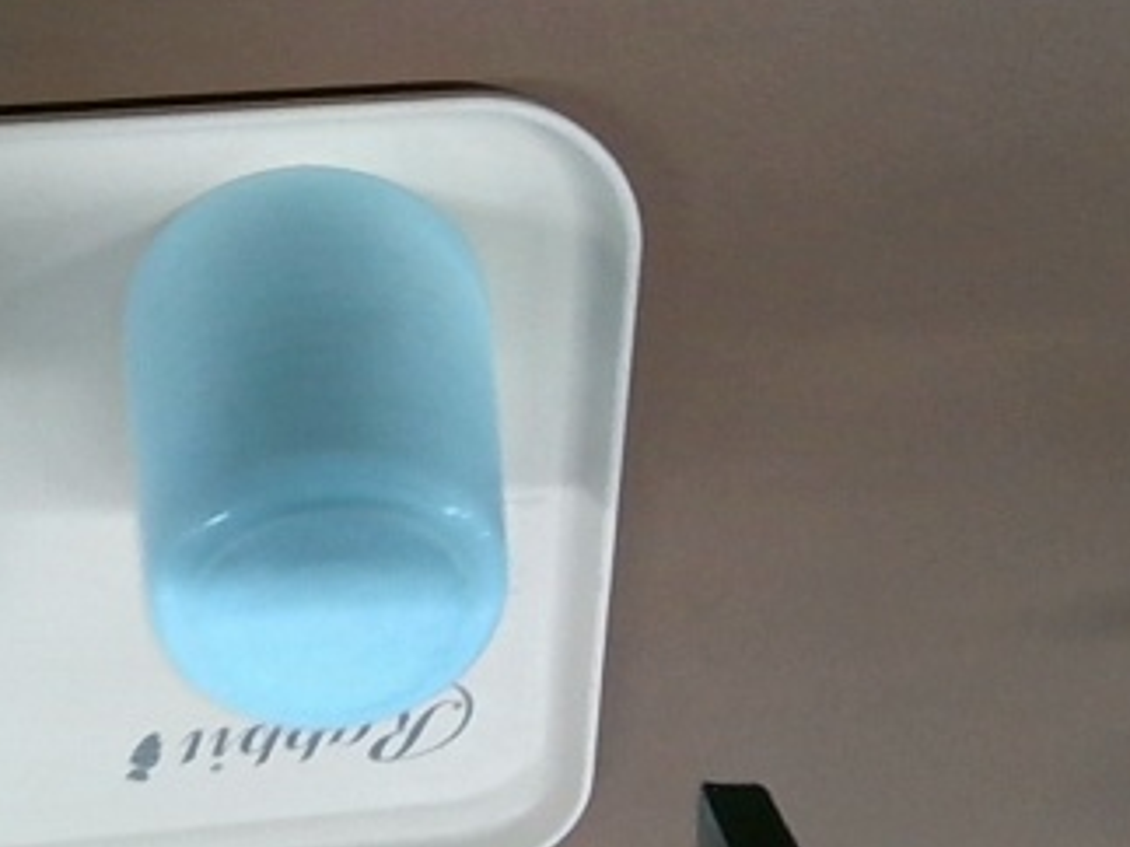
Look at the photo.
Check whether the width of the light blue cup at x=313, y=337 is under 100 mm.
yes
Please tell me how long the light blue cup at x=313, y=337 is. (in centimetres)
approximately 10.2 cm
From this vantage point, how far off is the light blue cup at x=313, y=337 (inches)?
approximately 8.7 in
